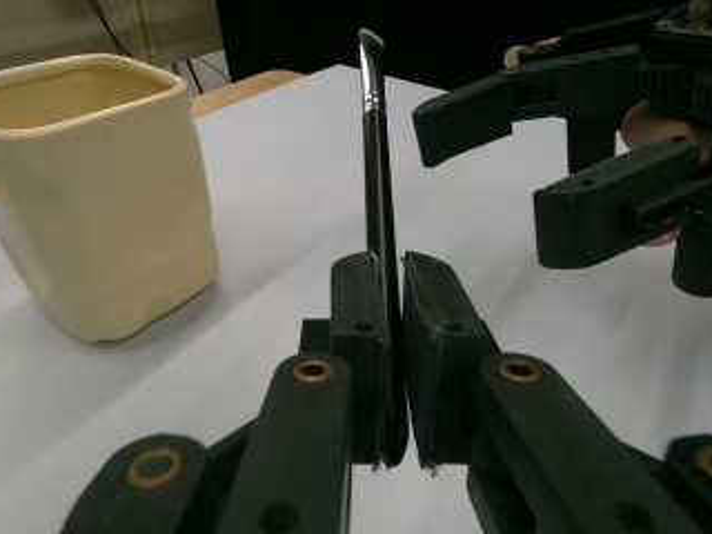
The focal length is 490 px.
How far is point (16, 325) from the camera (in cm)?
24.1
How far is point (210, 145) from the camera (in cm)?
40.9
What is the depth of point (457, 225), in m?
0.32
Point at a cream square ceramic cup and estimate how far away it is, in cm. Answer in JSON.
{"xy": [72, 127], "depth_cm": 16.7}
